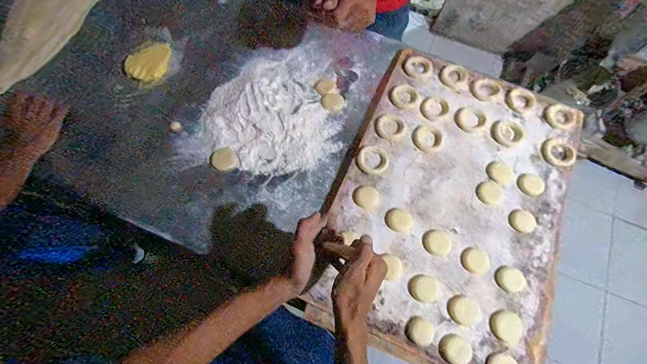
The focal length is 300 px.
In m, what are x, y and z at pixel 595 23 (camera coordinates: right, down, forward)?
(1.377, -0.805, 1.497)

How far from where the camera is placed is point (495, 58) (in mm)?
1888

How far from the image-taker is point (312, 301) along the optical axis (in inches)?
20.69

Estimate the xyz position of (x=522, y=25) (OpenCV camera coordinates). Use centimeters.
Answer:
(116.7, -92.1, 173.5)

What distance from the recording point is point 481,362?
494 mm

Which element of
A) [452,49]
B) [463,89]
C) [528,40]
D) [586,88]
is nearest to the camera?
[463,89]

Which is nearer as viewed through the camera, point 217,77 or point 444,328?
point 444,328

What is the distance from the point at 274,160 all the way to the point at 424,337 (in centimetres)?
43.8

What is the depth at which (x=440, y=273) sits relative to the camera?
1.794 ft

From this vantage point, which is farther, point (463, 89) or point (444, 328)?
point (463, 89)

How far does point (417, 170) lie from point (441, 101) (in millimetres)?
181

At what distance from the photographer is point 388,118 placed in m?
0.646

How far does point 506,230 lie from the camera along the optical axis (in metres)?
0.575

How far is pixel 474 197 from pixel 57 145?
2.526ft

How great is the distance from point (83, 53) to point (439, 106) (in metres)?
0.718

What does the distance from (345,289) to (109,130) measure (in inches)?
21.45

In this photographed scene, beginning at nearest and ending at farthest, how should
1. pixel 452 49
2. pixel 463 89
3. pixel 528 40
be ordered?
pixel 463 89 → pixel 528 40 → pixel 452 49

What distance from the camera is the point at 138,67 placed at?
66.8 centimetres

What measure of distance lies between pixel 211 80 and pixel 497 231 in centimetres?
70.5

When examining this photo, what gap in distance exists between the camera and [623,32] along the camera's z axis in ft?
4.668

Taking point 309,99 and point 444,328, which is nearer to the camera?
point 444,328

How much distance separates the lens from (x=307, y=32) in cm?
74.1

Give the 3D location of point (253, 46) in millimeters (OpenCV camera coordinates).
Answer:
(-169, -327, 711)
